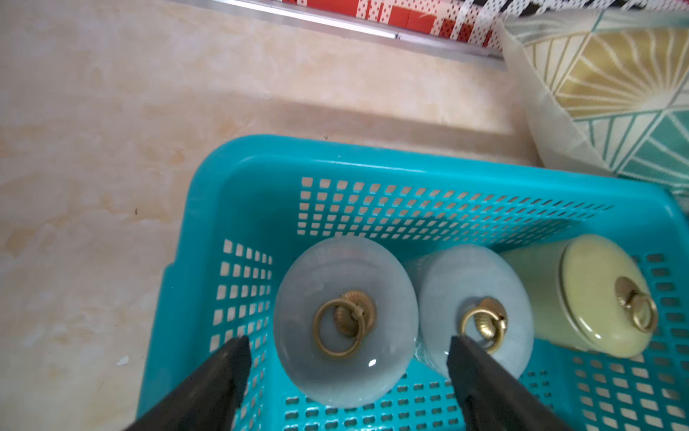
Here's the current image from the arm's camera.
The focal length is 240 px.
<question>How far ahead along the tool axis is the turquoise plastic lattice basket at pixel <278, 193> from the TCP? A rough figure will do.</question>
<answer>8 cm</answer>
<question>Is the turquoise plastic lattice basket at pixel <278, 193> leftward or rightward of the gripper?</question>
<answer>Left</answer>
